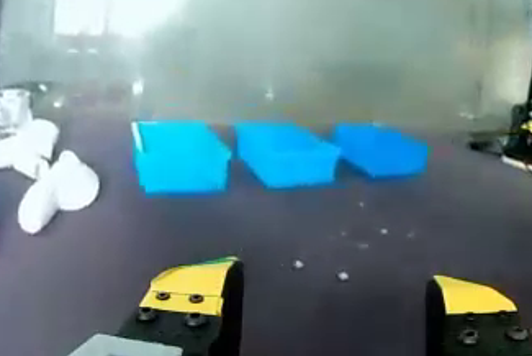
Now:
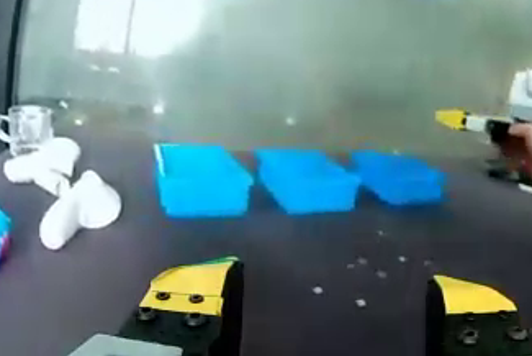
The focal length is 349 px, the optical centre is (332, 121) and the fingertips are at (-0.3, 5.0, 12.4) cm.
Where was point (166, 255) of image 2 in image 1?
[147, 235]
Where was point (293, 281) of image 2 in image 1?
[274, 256]
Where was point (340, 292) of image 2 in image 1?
[322, 266]
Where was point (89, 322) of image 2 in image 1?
[75, 309]
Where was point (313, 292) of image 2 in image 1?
[293, 267]
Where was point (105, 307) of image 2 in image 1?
[89, 292]
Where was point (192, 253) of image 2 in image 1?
[175, 234]
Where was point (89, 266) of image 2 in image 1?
[69, 250]
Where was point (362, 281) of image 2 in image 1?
[344, 254]
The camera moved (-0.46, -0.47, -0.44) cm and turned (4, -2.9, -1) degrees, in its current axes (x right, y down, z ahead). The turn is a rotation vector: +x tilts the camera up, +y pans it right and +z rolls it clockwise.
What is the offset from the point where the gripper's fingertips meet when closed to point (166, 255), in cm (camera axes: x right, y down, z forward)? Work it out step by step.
Same point in image 1: (147, 235)
Lens distortion: too large to triangulate
Estimated depth ≈ 30.4 cm
Right of the camera ≈ -16.7 cm
Down from the camera ≈ 13.5 cm
From the fingertips = (right, down, depth) - fingertips = (-16.7, 13.5, 30.4) - (-0.3, 5.0, 12.4) = (-16.4, 8.5, 18.0) cm
Is that point where the fingertips would close? no
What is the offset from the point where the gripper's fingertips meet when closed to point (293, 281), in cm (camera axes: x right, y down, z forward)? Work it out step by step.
Same point in image 1: (274, 256)
Lens distortion: too large to triangulate
Estimated depth ≈ 31.0 cm
Right of the camera ≈ -3.7 cm
Down from the camera ≈ 15.4 cm
From the fingertips = (right, down, depth) - fingertips = (-3.7, 15.4, 31.0) - (-0.3, 5.0, 12.4) = (-3.4, 10.4, 18.6) cm
Is that point where the fingertips would close? no
